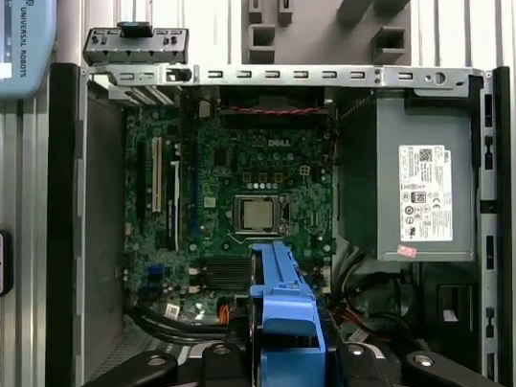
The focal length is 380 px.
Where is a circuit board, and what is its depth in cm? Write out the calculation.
Location: (213, 189)
Edges: (125, 211), (332, 213)
Span in the image = sqrt((332 - 125)^2 + (213 - 211)^2) = 207 px
Actual span: about 24.2 cm
Distance from the camera = focal length * actual span / span in the image = 380 * 24.2 / 207 = 44.4 cm
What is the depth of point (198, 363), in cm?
10.9
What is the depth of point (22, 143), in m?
0.462
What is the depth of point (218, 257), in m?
0.440
